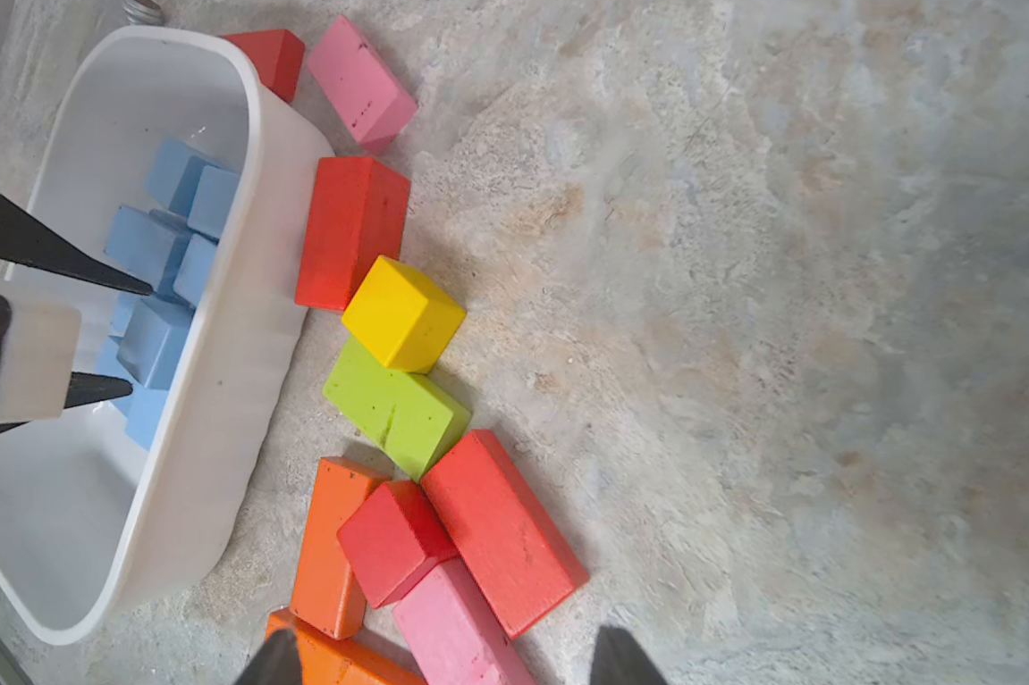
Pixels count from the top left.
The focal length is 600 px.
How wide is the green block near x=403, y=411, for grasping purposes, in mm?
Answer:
32
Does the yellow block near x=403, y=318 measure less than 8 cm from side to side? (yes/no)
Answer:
Yes.
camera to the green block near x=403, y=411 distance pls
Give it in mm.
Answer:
235
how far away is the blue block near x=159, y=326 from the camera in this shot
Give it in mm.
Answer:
301
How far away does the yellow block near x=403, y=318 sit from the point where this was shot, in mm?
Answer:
223
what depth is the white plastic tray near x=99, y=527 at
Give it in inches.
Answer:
12.5
